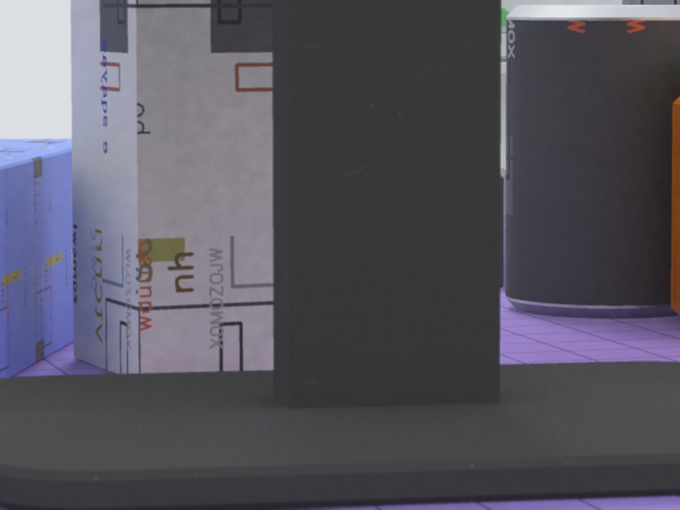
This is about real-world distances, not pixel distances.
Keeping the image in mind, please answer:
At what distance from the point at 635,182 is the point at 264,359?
204 millimetres

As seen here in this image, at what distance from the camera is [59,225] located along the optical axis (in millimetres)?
961

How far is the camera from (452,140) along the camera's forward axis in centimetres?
76.2

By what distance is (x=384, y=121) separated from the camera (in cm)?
75.8

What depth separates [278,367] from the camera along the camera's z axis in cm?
77.5

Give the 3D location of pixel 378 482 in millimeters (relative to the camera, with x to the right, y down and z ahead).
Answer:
(9, 51, 673)

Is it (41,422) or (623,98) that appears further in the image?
(623,98)

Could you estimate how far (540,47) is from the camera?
105.4 centimetres

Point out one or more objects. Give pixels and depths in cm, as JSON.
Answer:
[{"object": "can", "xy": [590, 159], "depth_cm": 104.8}]

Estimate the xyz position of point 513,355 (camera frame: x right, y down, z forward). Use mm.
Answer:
(55, 32, 950)

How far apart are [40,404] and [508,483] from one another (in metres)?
0.147

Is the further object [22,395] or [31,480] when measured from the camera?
[22,395]

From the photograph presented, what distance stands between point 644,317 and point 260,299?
0.209 m

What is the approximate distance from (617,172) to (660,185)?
0.017 meters

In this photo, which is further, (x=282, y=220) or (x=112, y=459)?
(x=282, y=220)

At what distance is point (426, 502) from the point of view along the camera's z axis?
677mm

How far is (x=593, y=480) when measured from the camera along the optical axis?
2.237ft

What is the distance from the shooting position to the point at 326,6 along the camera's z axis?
753 millimetres
